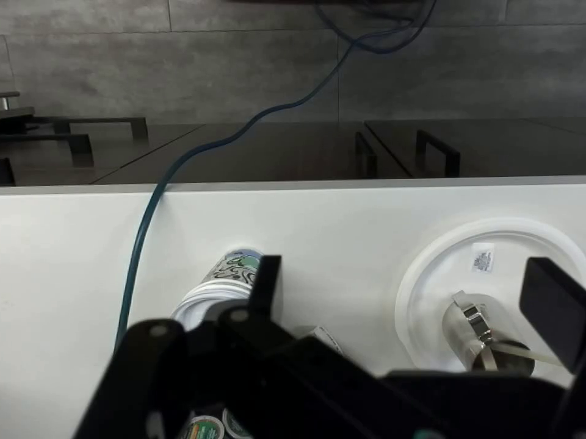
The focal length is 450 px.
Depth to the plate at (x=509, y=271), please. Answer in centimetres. 50.3 cm
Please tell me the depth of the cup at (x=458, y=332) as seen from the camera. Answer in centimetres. 48.3 cm
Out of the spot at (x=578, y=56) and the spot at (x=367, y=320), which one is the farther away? the spot at (x=578, y=56)
